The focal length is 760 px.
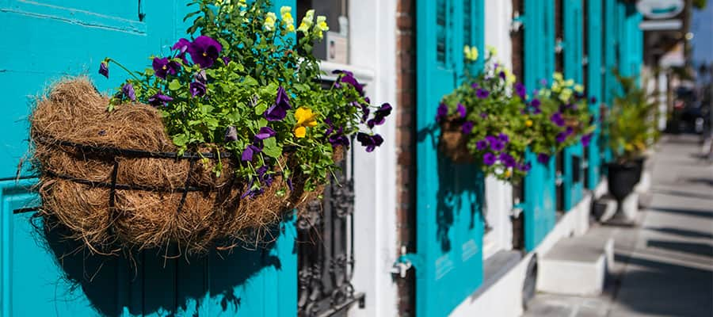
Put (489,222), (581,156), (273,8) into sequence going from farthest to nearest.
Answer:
1. (581,156)
2. (489,222)
3. (273,8)

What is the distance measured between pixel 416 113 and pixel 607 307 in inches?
119

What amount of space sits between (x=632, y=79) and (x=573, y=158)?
7.14 ft

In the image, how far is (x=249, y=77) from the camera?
1898 millimetres

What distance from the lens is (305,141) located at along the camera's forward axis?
76.1 inches

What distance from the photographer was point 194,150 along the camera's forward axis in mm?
1726

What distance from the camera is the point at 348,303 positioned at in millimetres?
3469

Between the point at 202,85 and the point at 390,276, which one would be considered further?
the point at 390,276

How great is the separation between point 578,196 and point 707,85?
4203 centimetres

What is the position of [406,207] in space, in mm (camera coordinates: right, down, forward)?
(247, 240, 3756)

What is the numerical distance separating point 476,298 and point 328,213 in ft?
4.74

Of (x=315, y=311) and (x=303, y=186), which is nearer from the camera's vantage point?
(x=303, y=186)

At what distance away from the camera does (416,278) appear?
12.1 feet

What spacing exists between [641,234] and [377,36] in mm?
6878

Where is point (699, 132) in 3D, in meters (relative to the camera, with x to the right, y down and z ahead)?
(15.72, -1.18, 35.03)

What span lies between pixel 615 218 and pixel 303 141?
8.66 metres

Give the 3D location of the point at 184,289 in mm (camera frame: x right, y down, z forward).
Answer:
(-507, 386, 2248)

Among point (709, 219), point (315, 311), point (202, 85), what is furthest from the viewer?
point (709, 219)

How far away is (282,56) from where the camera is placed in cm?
220

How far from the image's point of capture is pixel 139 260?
2.09m

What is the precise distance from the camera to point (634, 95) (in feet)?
33.2

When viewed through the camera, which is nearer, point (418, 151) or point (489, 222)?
point (418, 151)

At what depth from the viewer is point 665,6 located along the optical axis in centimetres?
1364
